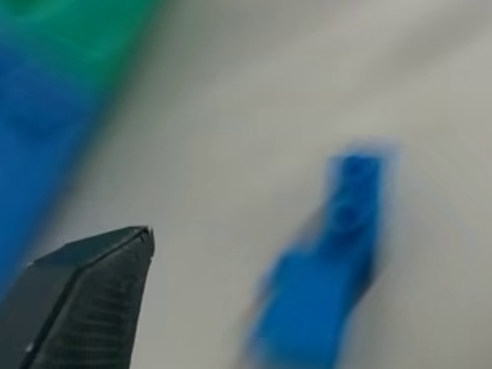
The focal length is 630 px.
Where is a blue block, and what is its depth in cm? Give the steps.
Pixel: (315, 282)
Edge pixels: (290, 248), (370, 279)
Apparent size = √((370 - 290)² + (279 - 248)²) = 86 px
True size ≈ 2.4 cm
Distance = focal length × true size / apparent size = 630 × 2.4 / 86 = 17.6 cm
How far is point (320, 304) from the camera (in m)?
0.168
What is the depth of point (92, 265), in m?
0.078
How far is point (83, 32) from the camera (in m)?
0.211
